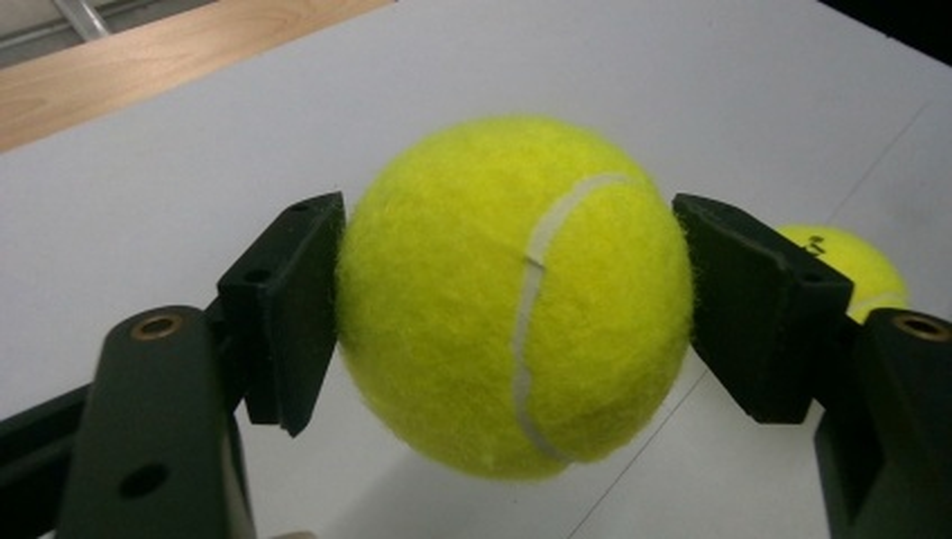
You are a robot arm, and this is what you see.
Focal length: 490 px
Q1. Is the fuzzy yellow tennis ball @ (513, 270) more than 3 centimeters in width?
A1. yes

